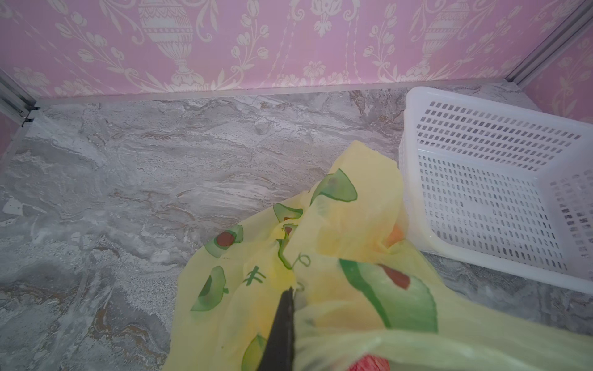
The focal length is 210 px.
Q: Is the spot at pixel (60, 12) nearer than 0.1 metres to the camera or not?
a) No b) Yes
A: a
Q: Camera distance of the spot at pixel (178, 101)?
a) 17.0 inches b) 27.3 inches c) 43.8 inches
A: a
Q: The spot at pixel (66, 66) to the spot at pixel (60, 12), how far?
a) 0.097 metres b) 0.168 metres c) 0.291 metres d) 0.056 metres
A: a
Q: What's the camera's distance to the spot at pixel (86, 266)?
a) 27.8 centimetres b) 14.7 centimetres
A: a
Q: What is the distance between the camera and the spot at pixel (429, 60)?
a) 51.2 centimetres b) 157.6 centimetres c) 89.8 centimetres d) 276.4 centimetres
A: a
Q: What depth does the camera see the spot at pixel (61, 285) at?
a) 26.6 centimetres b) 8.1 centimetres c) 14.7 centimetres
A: a
